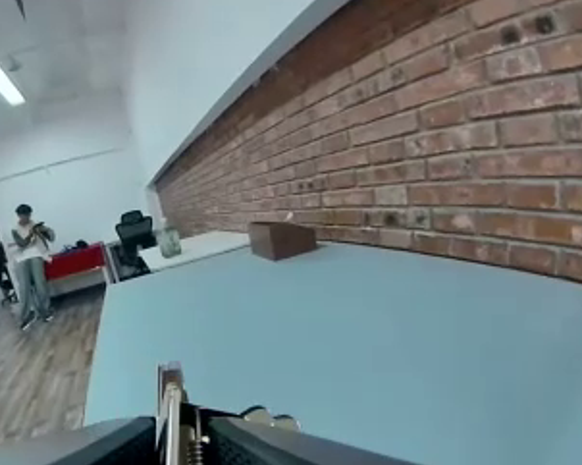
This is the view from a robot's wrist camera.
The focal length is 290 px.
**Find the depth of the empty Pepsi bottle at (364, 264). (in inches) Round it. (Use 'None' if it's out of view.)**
None

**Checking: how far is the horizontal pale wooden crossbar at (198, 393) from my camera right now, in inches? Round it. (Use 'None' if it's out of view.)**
None

**Which is the far one, pixel (64, 267) or pixel (313, 182)?**
pixel (64, 267)

**Now find how far pixel (369, 182) is from pixel (332, 249). (in inches) Round it.**
9 inches

